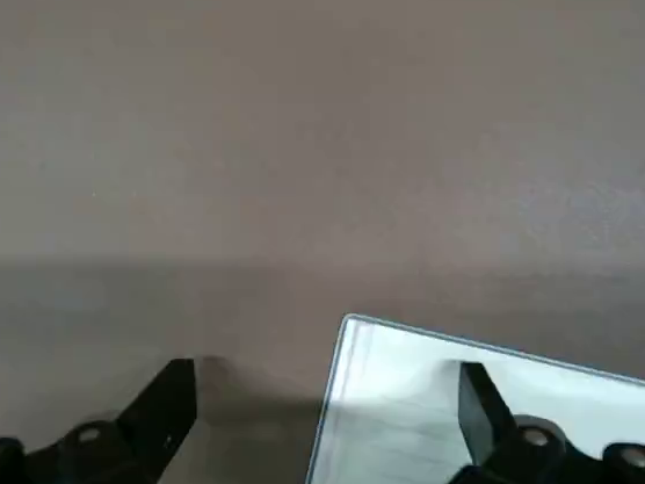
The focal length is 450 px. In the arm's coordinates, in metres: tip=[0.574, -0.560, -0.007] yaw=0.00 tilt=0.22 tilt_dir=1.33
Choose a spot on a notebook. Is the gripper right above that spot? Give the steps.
Notebook: at (404, 401)
Going straight down, the gripper lands at: (329, 367)
Error right in the picture ≈ 0.024 m
Error up in the picture ≈ -0.008 m
Picture right, in the arm's axes = (cos(yaw), sin(yaw)) = (cos(0.00), sin(0.00)) = (1.000, 0.000)
Picture up, in the arm's axes = (-sin(yaw), cos(yaw)) = (0.000, 1.000)
Move = error right × picture right + error up × picture up = 0.024 × (1.000, 0.000) + (-0.008) × (0.000, 1.000) = (0.024, -0.008) m
Target = tip + move = (0.574, -0.560) + (0.024, -0.008) = (0.598, -0.568) m
Distance to move = √(0.024² + (-0.008)²) = 0.025 m
Lined up (within 0.02 m)? 0.025 ≥ 0.02, so no
